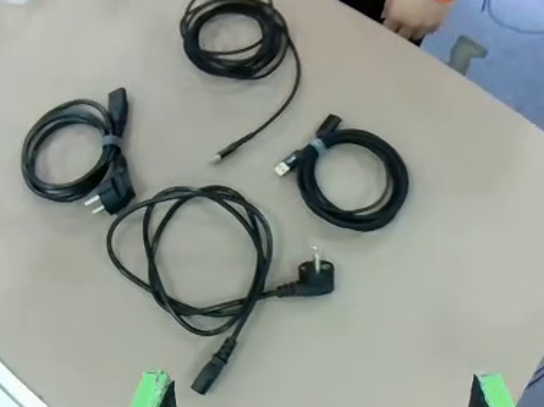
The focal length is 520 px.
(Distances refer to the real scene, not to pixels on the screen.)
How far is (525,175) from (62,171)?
55.2 cm

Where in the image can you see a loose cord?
(196, 256)

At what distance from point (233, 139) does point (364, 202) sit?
0.541 ft

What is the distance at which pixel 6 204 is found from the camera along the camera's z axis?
0.576 metres

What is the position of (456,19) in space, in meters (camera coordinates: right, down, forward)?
(0.654, -0.678, 1.747)

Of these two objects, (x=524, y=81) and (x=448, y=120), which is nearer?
(x=448, y=120)

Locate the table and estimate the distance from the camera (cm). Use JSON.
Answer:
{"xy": [450, 328], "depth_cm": 52.4}

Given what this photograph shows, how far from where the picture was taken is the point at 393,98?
616 millimetres

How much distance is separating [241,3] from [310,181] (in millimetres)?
262

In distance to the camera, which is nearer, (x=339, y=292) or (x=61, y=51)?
(x=339, y=292)

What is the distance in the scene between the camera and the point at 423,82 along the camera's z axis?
2.047 ft

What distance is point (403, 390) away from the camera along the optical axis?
0.504 metres

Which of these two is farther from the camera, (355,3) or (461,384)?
(355,3)

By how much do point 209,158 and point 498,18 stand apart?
1605mm

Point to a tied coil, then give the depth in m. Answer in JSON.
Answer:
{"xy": [69, 153], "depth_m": 0.595}

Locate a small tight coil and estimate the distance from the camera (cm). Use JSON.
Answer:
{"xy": [352, 176], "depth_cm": 58.1}

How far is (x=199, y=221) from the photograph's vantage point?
56.5cm

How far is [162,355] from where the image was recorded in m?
0.518

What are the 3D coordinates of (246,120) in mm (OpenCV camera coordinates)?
(-31, -96, 606)

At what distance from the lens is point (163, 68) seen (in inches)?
24.85

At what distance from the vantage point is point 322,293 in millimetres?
526
